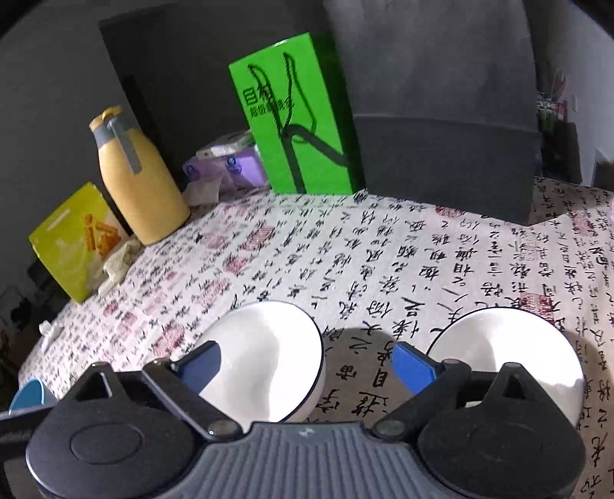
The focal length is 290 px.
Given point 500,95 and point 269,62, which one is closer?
point 500,95

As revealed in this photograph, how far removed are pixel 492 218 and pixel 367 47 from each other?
27.9 cm

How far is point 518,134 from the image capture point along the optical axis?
22.4 centimetres

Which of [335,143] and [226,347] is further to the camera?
[335,143]

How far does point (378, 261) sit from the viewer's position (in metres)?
0.324

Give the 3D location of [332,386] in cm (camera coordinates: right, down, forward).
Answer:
(2.1, 9.3, 22.9)

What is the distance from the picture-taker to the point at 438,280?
278 millimetres

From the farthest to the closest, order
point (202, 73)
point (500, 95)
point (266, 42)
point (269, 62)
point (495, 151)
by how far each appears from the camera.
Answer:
point (202, 73) > point (266, 42) > point (269, 62) > point (495, 151) > point (500, 95)

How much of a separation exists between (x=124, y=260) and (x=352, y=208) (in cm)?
49.0

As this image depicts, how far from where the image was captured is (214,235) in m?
0.495

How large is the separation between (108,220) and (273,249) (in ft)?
1.521

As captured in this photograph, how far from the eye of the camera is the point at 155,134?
2.433 m

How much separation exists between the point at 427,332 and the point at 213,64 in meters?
3.294

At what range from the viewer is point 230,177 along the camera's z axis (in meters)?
0.600

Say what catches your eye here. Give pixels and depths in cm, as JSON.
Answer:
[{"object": "green box", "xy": [299, 115], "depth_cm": 39.7}, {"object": "yellow flask", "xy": [138, 192], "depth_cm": 49.3}, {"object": "black box", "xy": [445, 165], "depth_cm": 32.0}, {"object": "yellow-green snack bag", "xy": [73, 242], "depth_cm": 47.2}, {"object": "calligraphy tablecloth", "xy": [384, 246], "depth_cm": 34.1}]

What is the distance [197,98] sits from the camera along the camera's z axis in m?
2.628

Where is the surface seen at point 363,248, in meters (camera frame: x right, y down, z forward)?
(0.069, -0.036, 0.351)

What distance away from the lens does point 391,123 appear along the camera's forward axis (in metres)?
0.331
